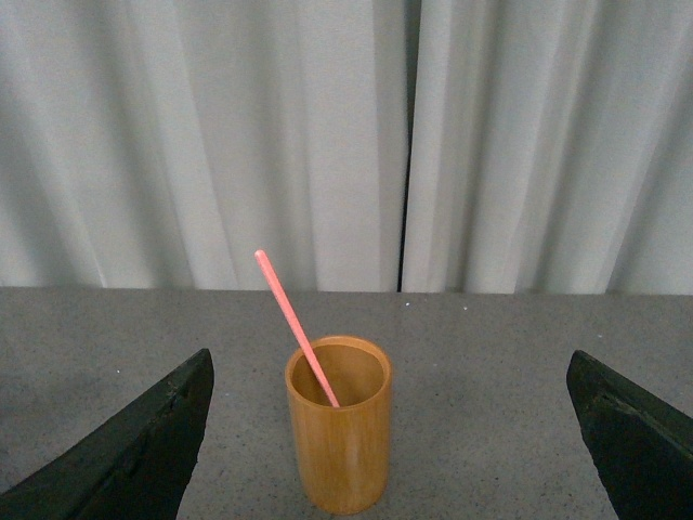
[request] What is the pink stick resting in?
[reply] The orange-brown cup.
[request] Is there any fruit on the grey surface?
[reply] No, there is no fruit on the surface.
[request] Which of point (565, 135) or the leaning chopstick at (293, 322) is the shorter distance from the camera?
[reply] the leaning chopstick at (293, 322)
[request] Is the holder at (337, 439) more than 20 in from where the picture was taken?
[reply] no
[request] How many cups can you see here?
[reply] There is one cup.
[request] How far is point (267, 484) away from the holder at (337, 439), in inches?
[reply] 4.8 in
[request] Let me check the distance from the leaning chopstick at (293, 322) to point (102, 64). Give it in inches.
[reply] 16.9 in
